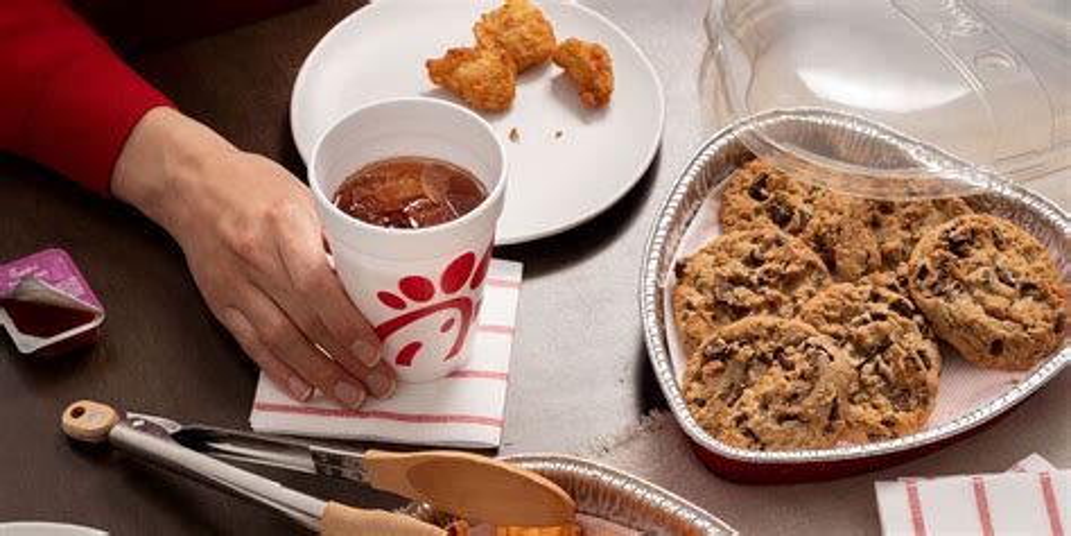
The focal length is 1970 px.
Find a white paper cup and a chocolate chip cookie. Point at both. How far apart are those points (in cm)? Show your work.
White paper cup: pixel (412, 258), depth ≈ 83.2 cm
Chocolate chip cookie: pixel (769, 385), depth ≈ 88.4 cm
Difference across the image ≈ 16.7 cm
Depth difference = 88.4 − 83.2 = 5.2 cm
Straight-line distance = √(difference across the image² + depth difference²) = √(16.7² + 5.2²) = 17.5 cm
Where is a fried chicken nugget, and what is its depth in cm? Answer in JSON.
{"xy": [477, 75], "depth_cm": 102.6}
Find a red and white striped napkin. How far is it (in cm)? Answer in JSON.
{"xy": [425, 401], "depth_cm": 91.0}
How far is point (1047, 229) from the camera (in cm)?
97.5
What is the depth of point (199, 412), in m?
0.908
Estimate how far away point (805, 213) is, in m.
0.961
